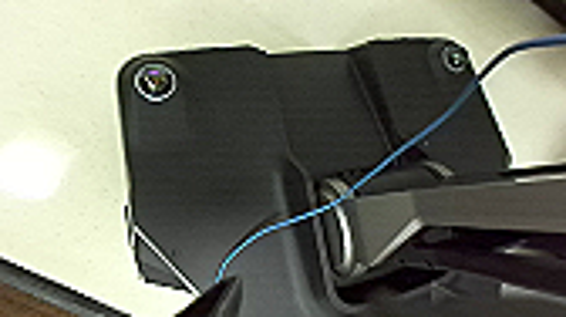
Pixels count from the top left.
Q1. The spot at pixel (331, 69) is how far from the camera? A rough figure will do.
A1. 22 in

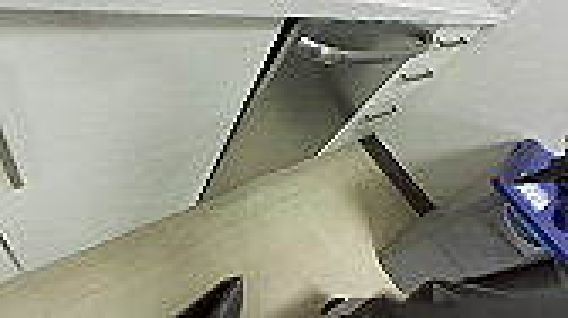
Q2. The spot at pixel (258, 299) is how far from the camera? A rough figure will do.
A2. 42 in

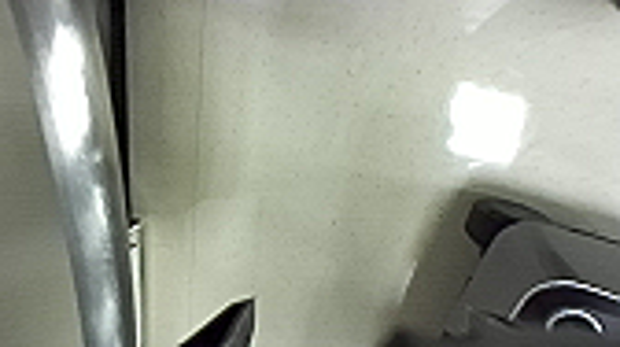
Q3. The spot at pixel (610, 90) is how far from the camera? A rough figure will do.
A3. 21 in

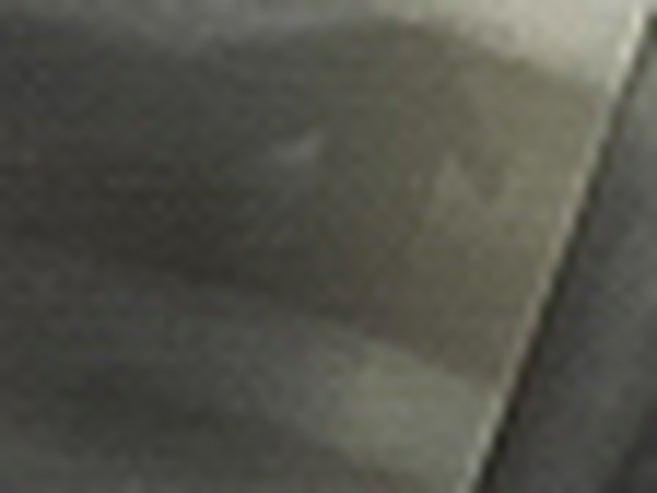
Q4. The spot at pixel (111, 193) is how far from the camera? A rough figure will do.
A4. 6 in

